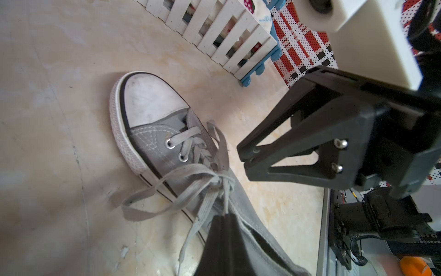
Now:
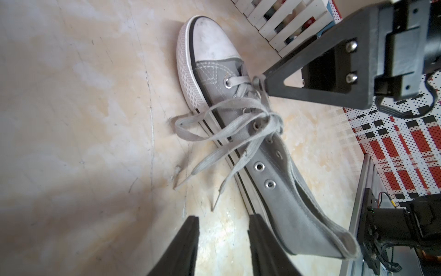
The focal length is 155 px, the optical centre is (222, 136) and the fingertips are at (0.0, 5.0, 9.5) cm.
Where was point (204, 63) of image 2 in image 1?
[140, 129]
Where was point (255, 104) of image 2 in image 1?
[201, 169]
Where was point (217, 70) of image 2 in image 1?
[156, 132]
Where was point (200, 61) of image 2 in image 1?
[135, 127]
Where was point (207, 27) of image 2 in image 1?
[140, 87]
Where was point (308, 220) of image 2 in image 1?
[268, 269]
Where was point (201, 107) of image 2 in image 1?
[145, 173]
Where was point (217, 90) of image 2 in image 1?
[157, 156]
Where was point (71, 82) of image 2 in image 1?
out of view
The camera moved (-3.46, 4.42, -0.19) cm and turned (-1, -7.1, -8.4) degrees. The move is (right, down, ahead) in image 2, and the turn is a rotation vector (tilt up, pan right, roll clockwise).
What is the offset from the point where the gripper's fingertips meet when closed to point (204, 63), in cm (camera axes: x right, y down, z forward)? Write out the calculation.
Match in image 1: (140, 129)
Lens distortion: small, but non-square pixels can throw off triangulation
Estimated depth ≈ 14.0 cm
Right of the camera ≈ -1.6 cm
Down from the camera ≈ -6.1 cm
Offset = (right, down, depth) − fingertips = (-1.6, -6.1, 14.0) − (0.0, 5.0, 9.5) = (-1.6, -11.1, 4.5) cm
Between the fingers? no
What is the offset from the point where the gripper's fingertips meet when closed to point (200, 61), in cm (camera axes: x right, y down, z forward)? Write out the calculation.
Match in image 1: (135, 127)
Lens distortion: small, but non-square pixels can throw off triangulation
Estimated depth ≈ 14.0 cm
Right of the camera ≈ -2.0 cm
Down from the camera ≈ -6.3 cm
Offset = (right, down, depth) − fingertips = (-2.0, -6.3, 14.0) − (0.0, 5.0, 9.5) = (-2.0, -11.3, 4.5) cm
Between the fingers? no
